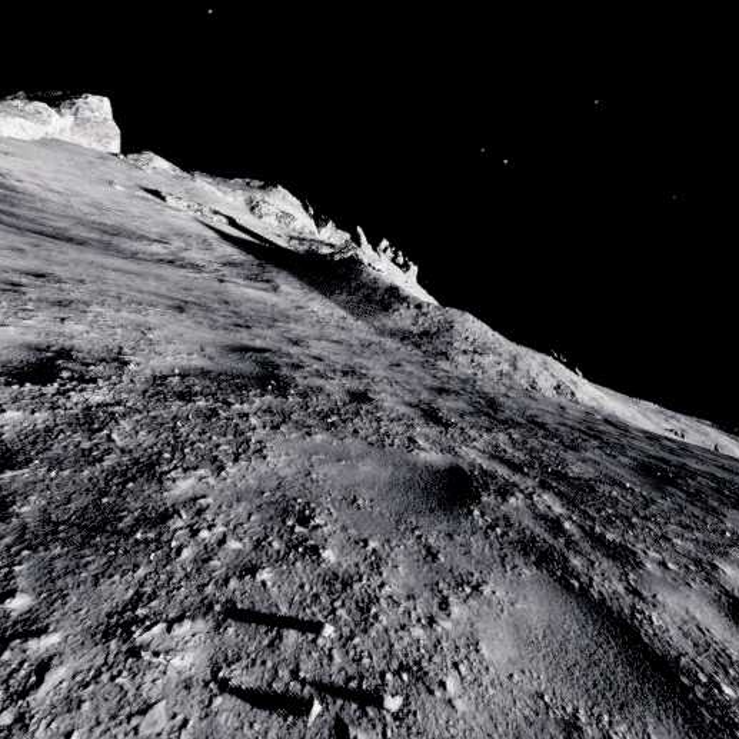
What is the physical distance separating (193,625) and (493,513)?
214 cm

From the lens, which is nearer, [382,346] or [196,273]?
[382,346]

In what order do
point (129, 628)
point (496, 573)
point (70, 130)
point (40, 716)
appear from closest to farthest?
point (40, 716) → point (129, 628) → point (496, 573) → point (70, 130)

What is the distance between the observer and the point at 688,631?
7.70ft

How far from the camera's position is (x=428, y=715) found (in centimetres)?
146

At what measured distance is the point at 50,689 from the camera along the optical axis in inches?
49.3

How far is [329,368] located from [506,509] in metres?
4.39

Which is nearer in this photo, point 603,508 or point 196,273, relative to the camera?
point 603,508

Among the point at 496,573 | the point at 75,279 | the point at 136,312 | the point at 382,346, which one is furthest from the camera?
the point at 382,346

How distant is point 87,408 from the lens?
3.05 meters

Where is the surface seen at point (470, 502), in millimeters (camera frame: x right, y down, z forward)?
(722, 933, 3234)

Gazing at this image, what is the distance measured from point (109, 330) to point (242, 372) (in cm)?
141

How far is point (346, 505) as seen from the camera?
2.69 m

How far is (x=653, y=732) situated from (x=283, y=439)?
2.57 metres

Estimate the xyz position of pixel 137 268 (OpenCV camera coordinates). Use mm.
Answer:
(-6559, -2907, 13212)

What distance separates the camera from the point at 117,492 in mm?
2211

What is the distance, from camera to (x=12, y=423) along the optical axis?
2549 mm

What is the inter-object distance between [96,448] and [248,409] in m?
1.43

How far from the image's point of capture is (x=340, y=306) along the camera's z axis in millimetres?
23255

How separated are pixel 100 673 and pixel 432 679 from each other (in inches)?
40.0

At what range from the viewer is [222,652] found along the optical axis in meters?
1.49

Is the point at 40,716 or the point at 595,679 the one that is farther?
the point at 595,679

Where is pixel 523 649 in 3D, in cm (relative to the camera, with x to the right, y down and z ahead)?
(63, 113, 187)
